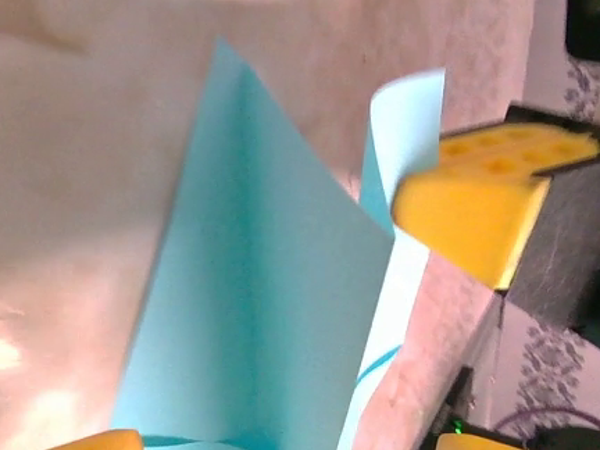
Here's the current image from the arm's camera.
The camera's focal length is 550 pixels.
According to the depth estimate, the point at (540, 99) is 0.63 m from the camera.
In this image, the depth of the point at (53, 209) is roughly 0.10 m.
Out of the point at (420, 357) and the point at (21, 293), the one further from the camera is the point at (420, 357).
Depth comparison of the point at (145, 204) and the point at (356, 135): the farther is the point at (356, 135).
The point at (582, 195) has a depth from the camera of 0.15 m.
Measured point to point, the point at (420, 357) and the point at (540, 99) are 0.40 m apart.
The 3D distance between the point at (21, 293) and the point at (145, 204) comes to 0.03 m.
